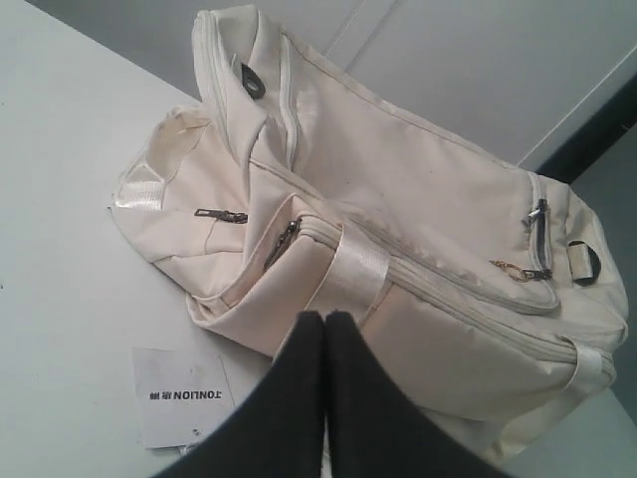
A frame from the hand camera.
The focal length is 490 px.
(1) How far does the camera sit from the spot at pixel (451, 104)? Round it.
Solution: 107 cm, roughly.
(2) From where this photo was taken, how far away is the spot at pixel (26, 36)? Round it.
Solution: Approximately 56 cm.
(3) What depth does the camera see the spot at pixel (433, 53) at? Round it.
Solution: The spot at pixel (433, 53) sits about 101 cm away.
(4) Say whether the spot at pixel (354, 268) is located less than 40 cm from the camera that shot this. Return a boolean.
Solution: true
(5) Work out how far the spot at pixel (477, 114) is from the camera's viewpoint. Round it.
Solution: It's about 107 cm away.
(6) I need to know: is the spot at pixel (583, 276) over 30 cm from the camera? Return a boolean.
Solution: true
